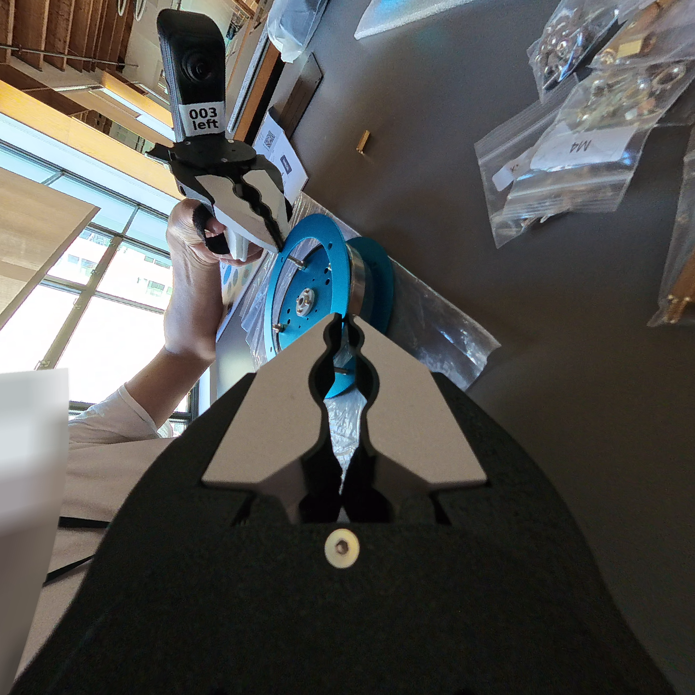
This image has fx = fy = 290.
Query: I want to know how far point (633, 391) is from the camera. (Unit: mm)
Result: 84 mm or so.
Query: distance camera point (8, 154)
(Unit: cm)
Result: The camera is 328.9 cm from point (8, 154).
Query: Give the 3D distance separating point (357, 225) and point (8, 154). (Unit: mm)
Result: I'd say 5329 mm.
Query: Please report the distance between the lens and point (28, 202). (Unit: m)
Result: 2.501 m or so.
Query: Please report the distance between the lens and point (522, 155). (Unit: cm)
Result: 12.7 cm or so.
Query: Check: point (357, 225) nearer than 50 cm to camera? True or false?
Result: true
